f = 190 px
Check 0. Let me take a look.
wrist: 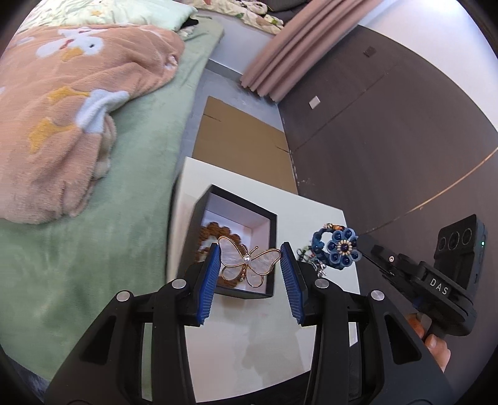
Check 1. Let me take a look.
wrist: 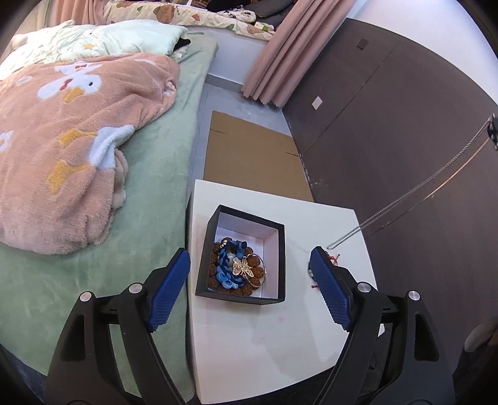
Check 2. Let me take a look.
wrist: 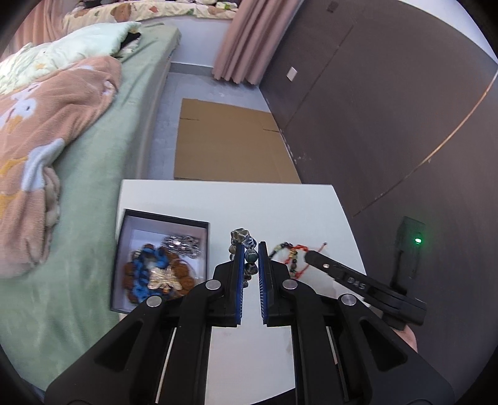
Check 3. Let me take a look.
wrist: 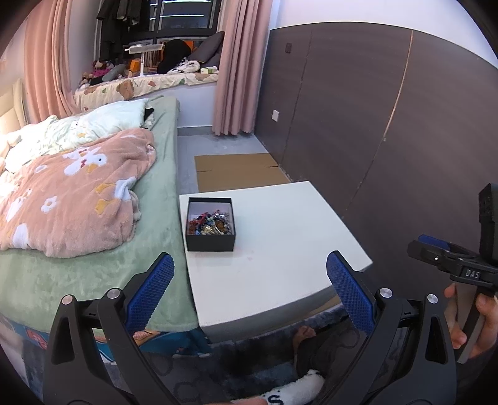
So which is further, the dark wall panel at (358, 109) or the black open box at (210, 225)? The dark wall panel.
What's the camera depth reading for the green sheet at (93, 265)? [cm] ~31.6 cm.
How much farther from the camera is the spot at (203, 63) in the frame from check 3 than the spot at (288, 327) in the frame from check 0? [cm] 131.0 cm.
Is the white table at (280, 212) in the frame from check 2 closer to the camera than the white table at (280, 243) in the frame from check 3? Yep.
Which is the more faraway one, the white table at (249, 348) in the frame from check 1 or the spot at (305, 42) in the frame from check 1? The spot at (305, 42) in the frame from check 1.
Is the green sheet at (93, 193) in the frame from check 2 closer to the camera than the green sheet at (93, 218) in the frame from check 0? Nope.
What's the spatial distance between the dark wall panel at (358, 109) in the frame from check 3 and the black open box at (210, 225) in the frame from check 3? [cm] ~86.7 cm.
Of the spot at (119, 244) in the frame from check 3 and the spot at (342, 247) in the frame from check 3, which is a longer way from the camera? The spot at (342, 247) in the frame from check 3.
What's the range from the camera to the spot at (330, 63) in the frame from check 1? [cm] ~113.6 cm.
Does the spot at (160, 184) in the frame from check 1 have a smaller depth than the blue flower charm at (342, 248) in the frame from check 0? Nope.
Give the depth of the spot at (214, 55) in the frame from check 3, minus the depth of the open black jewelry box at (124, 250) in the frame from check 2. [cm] 137.0 cm.
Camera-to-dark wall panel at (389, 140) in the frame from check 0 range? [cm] ~72.3 cm.
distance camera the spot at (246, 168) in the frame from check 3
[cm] ~152.8 cm.
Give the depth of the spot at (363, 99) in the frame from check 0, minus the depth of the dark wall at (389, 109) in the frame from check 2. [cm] 33.2 cm.
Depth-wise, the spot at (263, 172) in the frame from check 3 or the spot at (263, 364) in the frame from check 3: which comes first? The spot at (263, 364) in the frame from check 3.
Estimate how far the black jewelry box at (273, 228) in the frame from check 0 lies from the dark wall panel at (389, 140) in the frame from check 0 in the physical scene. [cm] ~86.7 cm.
